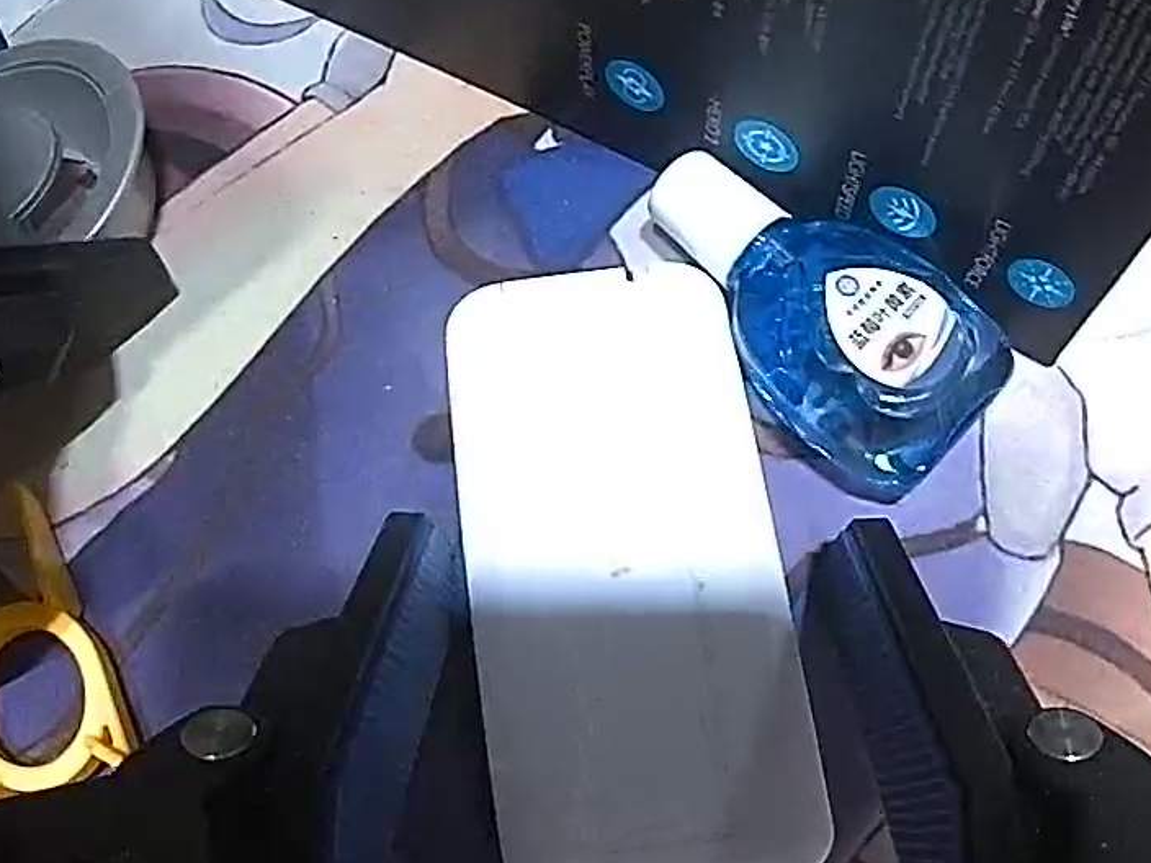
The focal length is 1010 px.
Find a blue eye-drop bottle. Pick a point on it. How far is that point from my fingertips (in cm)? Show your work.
Where the fingertips would meet: at (646, 576), depth: about 12.9 cm
Blue eye-drop bottle: at (859, 342), depth: about 12.4 cm
Forward = object depth - fingertip depth = 12.4 - 12.9 = -0.5 cm
Right of the fingertips: about 2.7 cm
Down from the fingertips: about -3.1 cm
Distance = sqrt(forward^2 + right^2 + down^2) = sqrt((-0.5)^2 + 2.7^2 + (-3.1)^2) = 4.1 cm
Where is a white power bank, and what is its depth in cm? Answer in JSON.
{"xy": [651, 741], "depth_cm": 11.0}
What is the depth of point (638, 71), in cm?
14.0
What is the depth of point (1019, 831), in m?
0.067
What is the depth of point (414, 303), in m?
0.146
